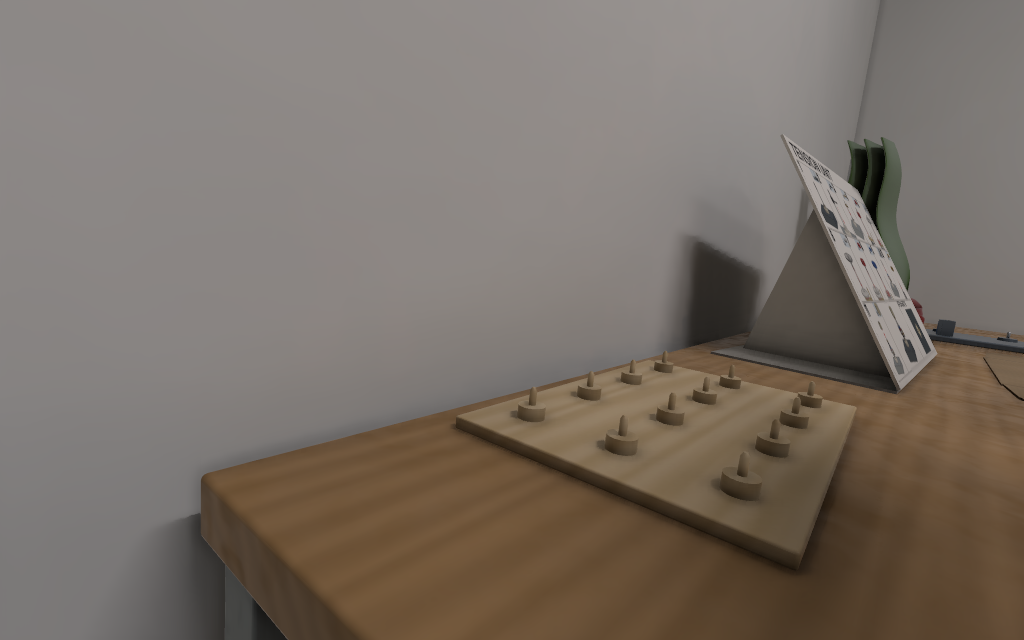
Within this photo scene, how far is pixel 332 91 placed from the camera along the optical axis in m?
0.254

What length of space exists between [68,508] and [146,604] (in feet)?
0.207

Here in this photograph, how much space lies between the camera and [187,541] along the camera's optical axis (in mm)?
236

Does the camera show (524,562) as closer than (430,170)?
Yes

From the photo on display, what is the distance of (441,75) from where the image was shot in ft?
1.003

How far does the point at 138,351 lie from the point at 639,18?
1.622 feet

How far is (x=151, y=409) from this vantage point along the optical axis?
216 mm

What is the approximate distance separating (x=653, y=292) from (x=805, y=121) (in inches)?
30.47

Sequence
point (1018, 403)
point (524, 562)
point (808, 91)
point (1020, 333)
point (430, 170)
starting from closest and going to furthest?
1. point (524, 562)
2. point (430, 170)
3. point (1018, 403)
4. point (808, 91)
5. point (1020, 333)

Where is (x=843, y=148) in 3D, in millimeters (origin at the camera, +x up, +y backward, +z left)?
(533, -1516, -1029)

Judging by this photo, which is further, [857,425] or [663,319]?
[663,319]

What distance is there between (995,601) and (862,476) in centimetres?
10.5

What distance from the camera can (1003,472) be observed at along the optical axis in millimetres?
303

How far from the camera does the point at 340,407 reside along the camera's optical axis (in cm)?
28.9

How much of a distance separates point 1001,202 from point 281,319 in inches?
78.31

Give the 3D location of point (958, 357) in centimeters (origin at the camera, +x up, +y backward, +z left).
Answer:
(-6.2, -80.7, -73.9)

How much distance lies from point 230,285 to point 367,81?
0.433 feet

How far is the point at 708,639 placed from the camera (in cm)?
14.4

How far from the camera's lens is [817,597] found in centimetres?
16.8

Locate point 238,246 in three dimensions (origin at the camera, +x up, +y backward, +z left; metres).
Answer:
(0.035, -0.232, 0.130)

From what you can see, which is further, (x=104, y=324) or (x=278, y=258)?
(x=278, y=258)

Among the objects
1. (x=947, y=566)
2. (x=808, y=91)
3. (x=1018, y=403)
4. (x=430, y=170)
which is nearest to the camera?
(x=947, y=566)

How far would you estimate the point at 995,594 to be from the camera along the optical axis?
17.9 cm
